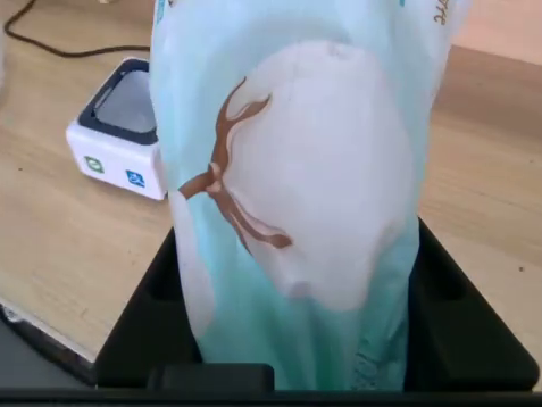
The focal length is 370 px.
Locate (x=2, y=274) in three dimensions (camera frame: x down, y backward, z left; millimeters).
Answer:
(58, -301, 220)

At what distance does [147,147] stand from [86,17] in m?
0.398

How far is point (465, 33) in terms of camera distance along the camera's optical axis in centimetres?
48.3

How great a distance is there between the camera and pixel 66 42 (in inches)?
20.43

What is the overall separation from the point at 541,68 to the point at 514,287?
0.328 m

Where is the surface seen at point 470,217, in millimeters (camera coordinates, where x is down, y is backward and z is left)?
(13, -332, -179)

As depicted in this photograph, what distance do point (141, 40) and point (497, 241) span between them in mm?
499

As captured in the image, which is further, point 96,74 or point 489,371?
point 96,74

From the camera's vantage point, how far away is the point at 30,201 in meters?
0.344

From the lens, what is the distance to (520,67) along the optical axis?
1.539ft

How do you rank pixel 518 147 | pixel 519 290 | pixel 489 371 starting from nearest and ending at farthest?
pixel 489 371
pixel 519 290
pixel 518 147

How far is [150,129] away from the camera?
12.43 inches

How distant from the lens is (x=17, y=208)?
34.0cm

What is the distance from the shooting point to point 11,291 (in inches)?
11.54

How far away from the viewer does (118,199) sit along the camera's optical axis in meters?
0.344

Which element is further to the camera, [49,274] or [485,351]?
[49,274]

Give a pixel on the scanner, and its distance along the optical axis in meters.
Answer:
(121, 129), 0.311 meters

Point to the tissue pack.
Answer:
(291, 193)
